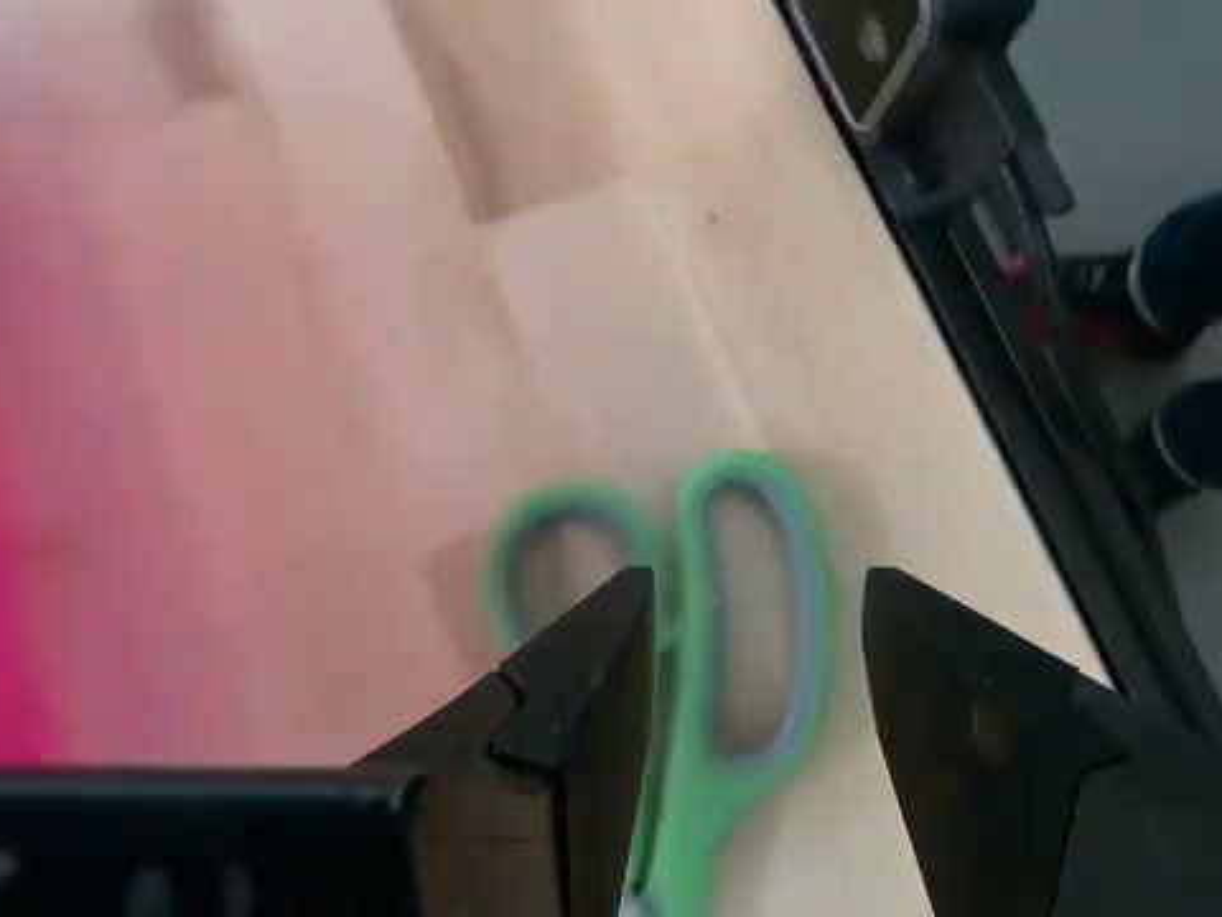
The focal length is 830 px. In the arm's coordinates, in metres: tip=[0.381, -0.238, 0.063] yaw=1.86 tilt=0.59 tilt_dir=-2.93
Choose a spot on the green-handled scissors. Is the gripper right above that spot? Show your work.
Green-handled scissors: pixel (731, 599)
Spot straight below the gripper: (725, 633)
Error right in the picture ≈ 0.002 m
Error up in the picture ≈ 0.008 m
Picture right, in the arm's axes = (cos(yaw), sin(yaw)) = (cos(1.86), sin(1.86)) = (-0.285, 0.958)
Picture up, in the arm's axes = (-sin(yaw), cos(yaw)) = (-0.958, -0.285)
Move = error right × picture right + error up × picture up = 0.002 × (-0.285, 0.958) + 0.008 × (-0.958, -0.285) = (-0.008, 0.000) m
Goal = tip + move = (0.381, -0.238) + (-0.008, 0.000) = (0.373, -0.238) m
Distance to move = √((-0.008)² + 0.000²) = 0.008 m
Lined up (within 0.02 m)? 0.008 < 0.02, so yes
